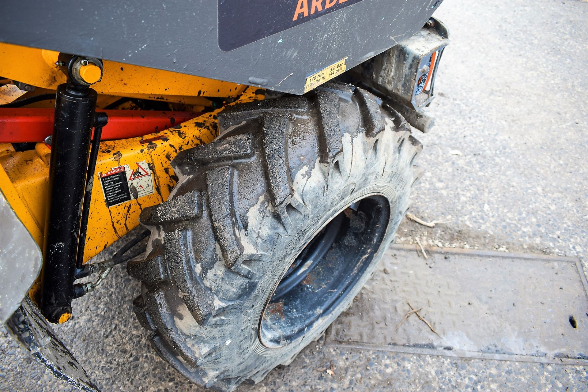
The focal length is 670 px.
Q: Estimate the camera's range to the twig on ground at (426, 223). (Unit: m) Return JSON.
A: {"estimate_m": 2.0}
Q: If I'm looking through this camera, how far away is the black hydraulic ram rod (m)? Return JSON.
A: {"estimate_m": 1.1}
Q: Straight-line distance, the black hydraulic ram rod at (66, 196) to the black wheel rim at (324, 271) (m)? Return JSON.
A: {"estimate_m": 0.7}
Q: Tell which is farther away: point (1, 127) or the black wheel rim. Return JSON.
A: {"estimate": "black wheel rim"}
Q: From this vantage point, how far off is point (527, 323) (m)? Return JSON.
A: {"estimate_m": 1.8}
